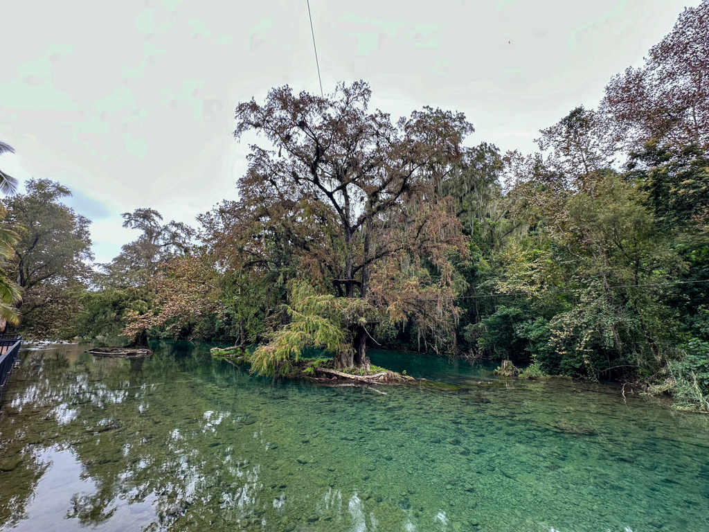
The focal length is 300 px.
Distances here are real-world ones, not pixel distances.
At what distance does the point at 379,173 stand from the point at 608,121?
9.53 meters

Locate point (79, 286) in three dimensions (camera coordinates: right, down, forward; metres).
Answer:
(-19.99, 1.48, 21.94)

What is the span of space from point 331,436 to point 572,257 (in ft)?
38.6

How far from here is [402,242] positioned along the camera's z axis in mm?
12836

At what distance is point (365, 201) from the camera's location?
13.5 meters

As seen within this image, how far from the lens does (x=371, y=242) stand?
545 inches

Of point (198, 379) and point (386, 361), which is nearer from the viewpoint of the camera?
point (198, 379)

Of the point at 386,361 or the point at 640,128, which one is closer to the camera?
the point at 640,128

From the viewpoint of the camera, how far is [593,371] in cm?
1180

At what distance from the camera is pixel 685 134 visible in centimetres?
976

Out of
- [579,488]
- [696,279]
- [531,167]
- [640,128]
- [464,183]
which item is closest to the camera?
[579,488]

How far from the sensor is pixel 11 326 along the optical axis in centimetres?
2109

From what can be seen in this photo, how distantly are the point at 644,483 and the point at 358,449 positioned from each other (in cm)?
407

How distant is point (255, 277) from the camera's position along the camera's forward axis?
15.5 meters

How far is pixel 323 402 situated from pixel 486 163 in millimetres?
17291

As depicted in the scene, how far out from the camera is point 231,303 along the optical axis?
1630cm

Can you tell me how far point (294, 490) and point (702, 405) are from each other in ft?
33.2

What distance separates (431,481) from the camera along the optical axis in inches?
166

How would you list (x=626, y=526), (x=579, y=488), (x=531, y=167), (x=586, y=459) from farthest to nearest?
(x=531, y=167)
(x=586, y=459)
(x=579, y=488)
(x=626, y=526)

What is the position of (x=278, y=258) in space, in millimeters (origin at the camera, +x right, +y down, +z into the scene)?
(-3876, -407, 15445)

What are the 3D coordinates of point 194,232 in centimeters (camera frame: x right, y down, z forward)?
(-1637, -343, 3084)

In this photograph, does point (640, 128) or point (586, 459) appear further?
point (640, 128)

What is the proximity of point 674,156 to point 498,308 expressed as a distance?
9556 mm
